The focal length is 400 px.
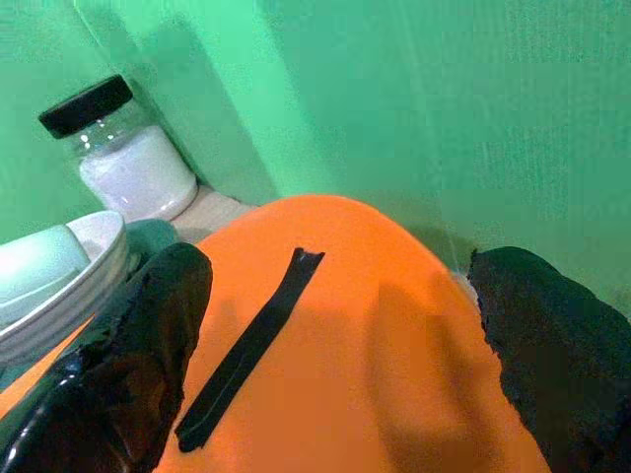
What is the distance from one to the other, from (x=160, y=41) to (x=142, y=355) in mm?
332

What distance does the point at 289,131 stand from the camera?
0.887 ft

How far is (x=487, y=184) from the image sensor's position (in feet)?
0.579

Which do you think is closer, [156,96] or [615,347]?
[615,347]

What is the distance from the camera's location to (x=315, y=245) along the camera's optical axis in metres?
0.189

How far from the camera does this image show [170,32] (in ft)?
0.993

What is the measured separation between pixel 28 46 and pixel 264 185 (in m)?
0.333

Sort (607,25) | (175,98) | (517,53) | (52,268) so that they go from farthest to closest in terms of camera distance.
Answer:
(175,98)
(52,268)
(517,53)
(607,25)

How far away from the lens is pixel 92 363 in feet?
0.198

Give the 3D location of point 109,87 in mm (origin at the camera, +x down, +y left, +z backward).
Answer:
(-150, 212, -408)

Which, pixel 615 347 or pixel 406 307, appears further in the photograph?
pixel 406 307

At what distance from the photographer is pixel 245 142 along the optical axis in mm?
330

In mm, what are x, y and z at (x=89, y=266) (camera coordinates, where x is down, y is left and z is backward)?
(24, 160, -280)

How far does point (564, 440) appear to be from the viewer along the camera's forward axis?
6.7 cm

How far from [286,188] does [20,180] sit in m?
0.360

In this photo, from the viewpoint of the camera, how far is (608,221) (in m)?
0.146

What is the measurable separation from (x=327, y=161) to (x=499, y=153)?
12.0 centimetres

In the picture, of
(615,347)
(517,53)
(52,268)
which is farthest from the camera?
(52,268)

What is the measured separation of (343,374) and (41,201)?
0.507m

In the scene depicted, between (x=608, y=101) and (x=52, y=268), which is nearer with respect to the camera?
(x=608, y=101)

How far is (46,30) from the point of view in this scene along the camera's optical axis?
0.447 m

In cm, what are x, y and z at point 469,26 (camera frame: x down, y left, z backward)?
(-7.1, -5.3, -13.5)

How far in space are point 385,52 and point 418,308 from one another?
4.23 inches
